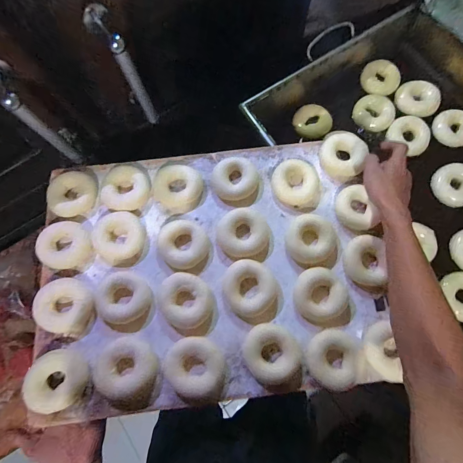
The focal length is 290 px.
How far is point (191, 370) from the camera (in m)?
0.430
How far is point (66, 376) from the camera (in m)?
0.412
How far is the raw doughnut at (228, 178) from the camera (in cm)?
53.2
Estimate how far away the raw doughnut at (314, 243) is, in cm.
50.3
